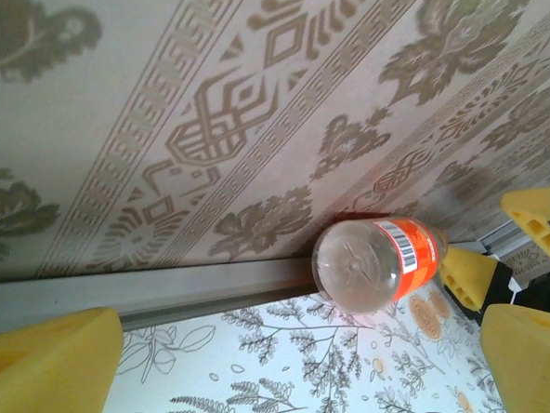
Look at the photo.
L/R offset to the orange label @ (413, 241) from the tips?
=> Looks like 7.7 centimetres to the right.
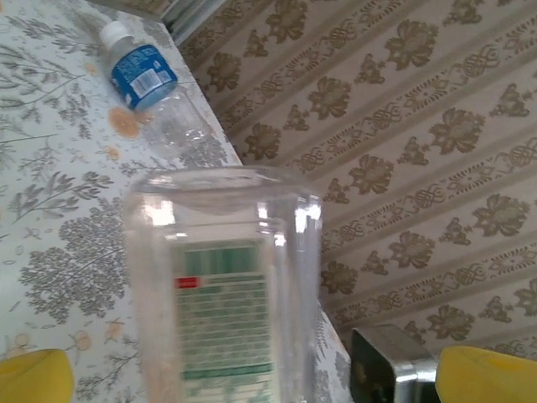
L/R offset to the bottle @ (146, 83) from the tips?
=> Looks like 11.4 centimetres to the left.
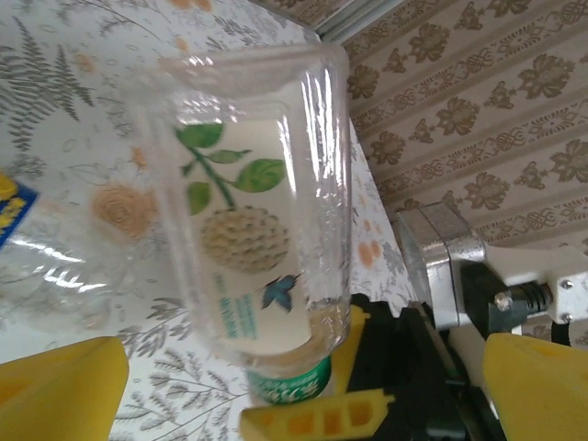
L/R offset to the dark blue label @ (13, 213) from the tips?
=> Looks like 13.1 centimetres to the left.
